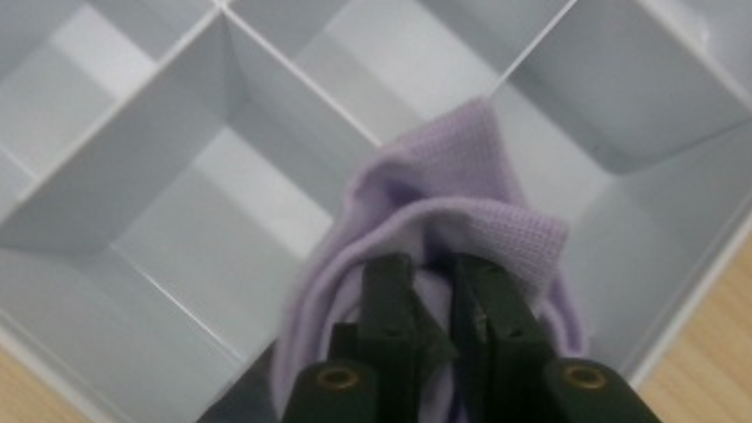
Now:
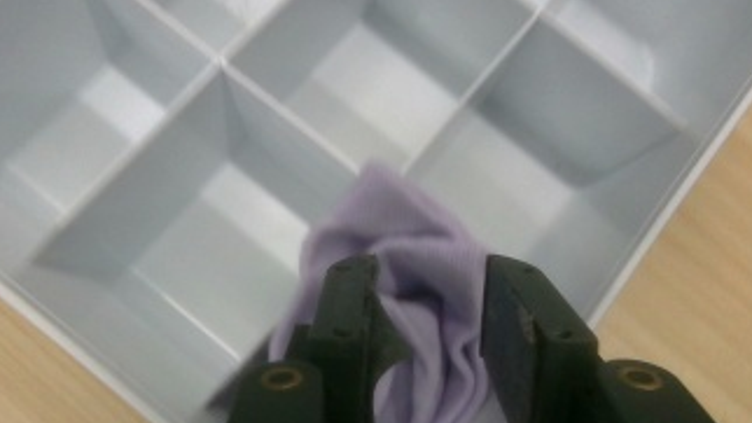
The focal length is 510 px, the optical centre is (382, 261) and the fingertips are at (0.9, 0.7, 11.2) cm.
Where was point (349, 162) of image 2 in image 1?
[367, 133]
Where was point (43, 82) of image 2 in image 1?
[9, 21]
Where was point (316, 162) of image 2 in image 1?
[332, 135]
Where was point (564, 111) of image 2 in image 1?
[614, 88]
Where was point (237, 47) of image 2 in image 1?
out of view
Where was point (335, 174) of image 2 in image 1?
[351, 145]
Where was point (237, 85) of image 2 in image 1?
[241, 36]
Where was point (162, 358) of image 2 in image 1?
[149, 364]
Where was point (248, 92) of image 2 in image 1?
[254, 44]
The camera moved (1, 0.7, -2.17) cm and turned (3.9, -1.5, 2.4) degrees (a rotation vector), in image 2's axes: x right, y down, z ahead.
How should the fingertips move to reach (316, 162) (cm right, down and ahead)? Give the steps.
Match in image 1: (332, 135)
Lens distortion: small
Corrected for the turn = (332, 135) rotated by (-3.9, 1.5, -2.4) degrees = (342, 173)
Shift in x = 342 - 316 = 26 px
Pixels from centre = 342 - 382 = -40 px
Depth = (focal length * move right - pixels from centre * move ahead) / shift = (510 * 1 - (-40) * (-2.17)) / 26 = (510 - 86.8) / 26 = 423.2 / 26 = 16.3 cm
Right of the camera = (x - centre x) * depth / focal length = (316 - 382) * 16.3 / 510 = -2.1 cm
Down from the camera = (y - centre y) * depth / focal length = (162 - 261) * 16.3 / 510 = -3.2 cm
From the fingertips = (right, down, depth) - fingertips = (-2.1, -3.2, 16.3) - (0.9, 0.7, 11.2) = (-3.0, -3.9, 5.1) cm
Between the fingers? no
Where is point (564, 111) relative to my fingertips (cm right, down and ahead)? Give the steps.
Match in image 1: (614, 88)
Lens distortion: small
Corrected for the turn = (614, 88) rotated by (-3.9, 1.5, -2.4) degrees = (618, 114)
Shift in x = 618 - 564 = 54 px
Pixels from centre = 618 - 382 = 236 px
Depth = (focal length * move right - pixels from centre * move ahead) / shift = (510 * 1 - 236 * (-2.17)) / 54 = (510 - (-512.12)) / 54 = 1022.12 / 54 = 18.9 cm
Right of the camera = (x - centre x) * depth / focal length = (564 - 382) * 18.9 / 510 = 6.7 cm
Down from the camera = (y - centre y) * depth / focal length = (111 - 261) * 18.9 / 510 = -5.6 cm
From the fingertips = (right, down, depth) - fingertips = (6.7, -5.6, 18.9) - (0.9, 0.7, 11.2) = (5.8, -6.3, 7.7) cm
Between the fingers? no
